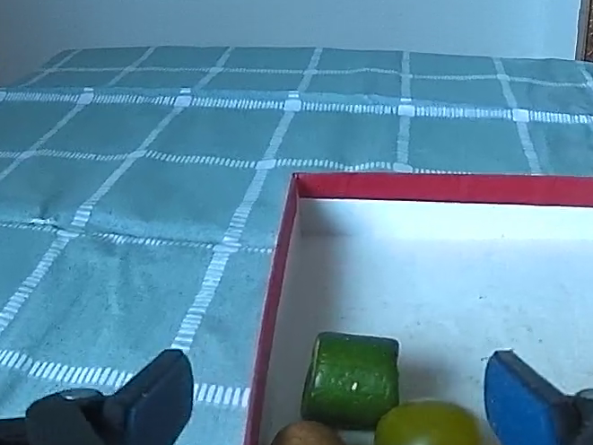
Hey, can you tell me if the green chunk at x=351, y=386 is wider than 0.01 m? (Y/N) -> Y
Where the green round fruit at x=421, y=435 currently is, that's where the green chunk at x=351, y=386 should go; what's the move in the camera's left/right, up/down and forward/back directions? Give it in metres. Use signs: + is right and down and forward. -> [0.021, 0.010, -0.022]
